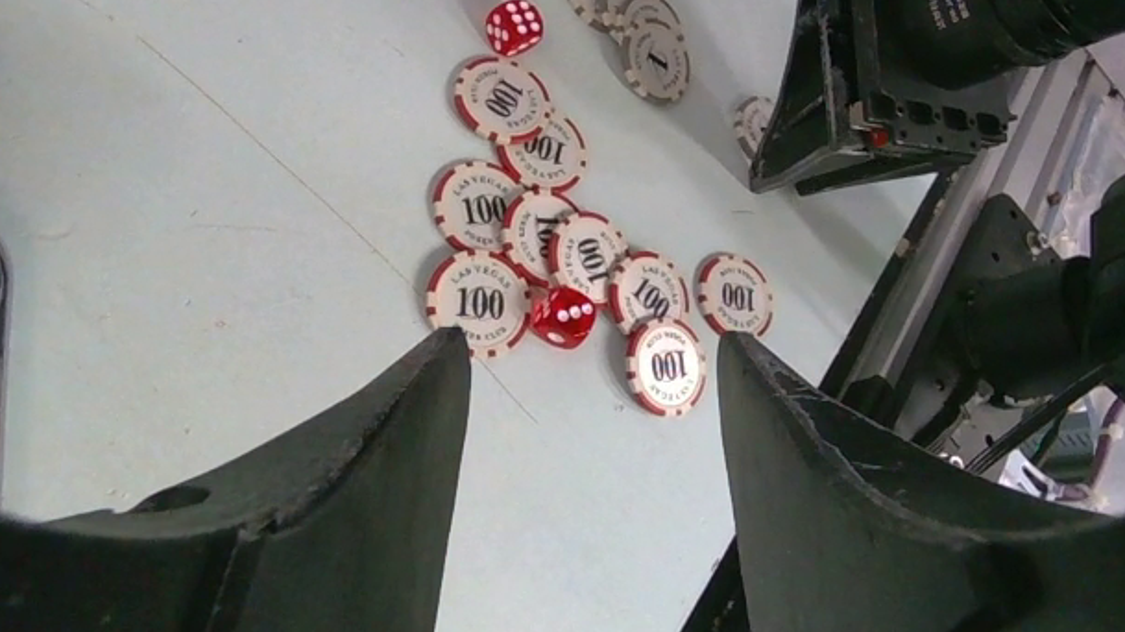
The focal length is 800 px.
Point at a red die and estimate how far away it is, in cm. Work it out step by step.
Position in the image: (514, 24)
Edge pixels: (488, 40), (540, 14)
Apparent size = √((540 − 488)² + (40 − 14)²) = 58 px
Real size ≈ 2.4 cm
Depth = focal length × real size / apparent size = 800 × 2.4 / 58 = 33.1 cm
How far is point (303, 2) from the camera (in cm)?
29.7
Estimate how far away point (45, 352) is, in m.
0.224
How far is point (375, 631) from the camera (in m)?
0.090
